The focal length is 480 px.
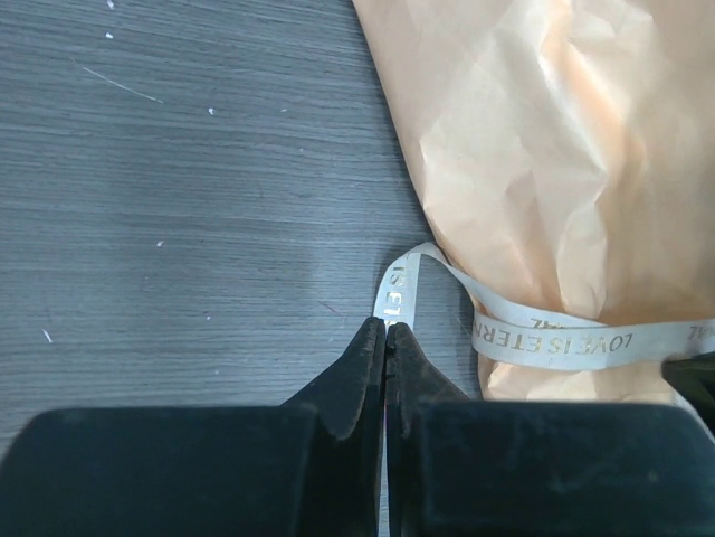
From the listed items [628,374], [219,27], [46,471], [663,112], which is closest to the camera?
[46,471]

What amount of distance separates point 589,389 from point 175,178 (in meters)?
0.26

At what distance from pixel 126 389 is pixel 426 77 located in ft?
0.72

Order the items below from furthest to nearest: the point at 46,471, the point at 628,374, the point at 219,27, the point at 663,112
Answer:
the point at 628,374
the point at 219,27
the point at 663,112
the point at 46,471

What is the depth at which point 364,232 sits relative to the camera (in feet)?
0.91

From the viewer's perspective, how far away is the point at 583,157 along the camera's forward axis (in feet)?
0.70

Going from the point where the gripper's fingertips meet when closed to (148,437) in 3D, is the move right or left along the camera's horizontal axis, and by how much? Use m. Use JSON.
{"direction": "left", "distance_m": 0.022}

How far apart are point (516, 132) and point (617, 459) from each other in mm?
220

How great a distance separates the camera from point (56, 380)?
0.819ft

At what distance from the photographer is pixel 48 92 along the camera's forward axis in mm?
236

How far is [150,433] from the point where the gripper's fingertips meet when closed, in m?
0.12

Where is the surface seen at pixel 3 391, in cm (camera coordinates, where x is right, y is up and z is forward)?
(-17.2, -6.0, 24.5)

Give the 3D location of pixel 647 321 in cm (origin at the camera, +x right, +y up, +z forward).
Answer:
(16.5, -3.0, 26.2)

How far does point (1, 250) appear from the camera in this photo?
0.783 ft

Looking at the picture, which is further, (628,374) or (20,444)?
(628,374)

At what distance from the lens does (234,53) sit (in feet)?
0.82

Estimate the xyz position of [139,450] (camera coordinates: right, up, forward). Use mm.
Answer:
(-14, -12, 33)

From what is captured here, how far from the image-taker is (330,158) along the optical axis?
267 millimetres

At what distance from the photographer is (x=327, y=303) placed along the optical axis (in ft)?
0.90

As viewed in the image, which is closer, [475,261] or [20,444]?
[20,444]

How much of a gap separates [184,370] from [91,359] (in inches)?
1.77

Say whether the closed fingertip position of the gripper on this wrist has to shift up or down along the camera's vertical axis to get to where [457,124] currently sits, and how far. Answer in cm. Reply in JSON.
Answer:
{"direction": "up", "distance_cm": 9.0}

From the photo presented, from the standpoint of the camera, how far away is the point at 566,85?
0.21 meters

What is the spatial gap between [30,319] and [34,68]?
11.8 centimetres

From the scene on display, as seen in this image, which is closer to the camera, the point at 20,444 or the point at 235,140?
the point at 20,444

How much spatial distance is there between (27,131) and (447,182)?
203 mm

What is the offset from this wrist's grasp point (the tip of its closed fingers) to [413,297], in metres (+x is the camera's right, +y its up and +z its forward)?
(0.026, 0.002, 0.137)
